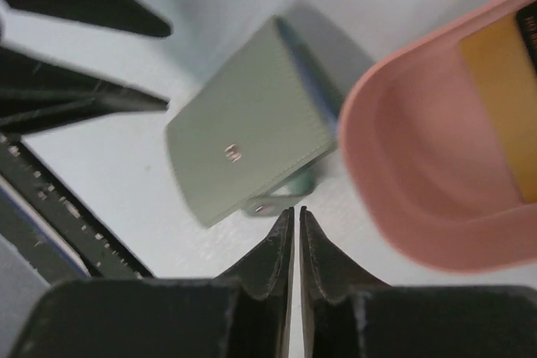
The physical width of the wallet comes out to 11.1 centimetres.
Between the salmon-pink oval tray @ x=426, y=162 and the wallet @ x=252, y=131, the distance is 9.3 centimetres.
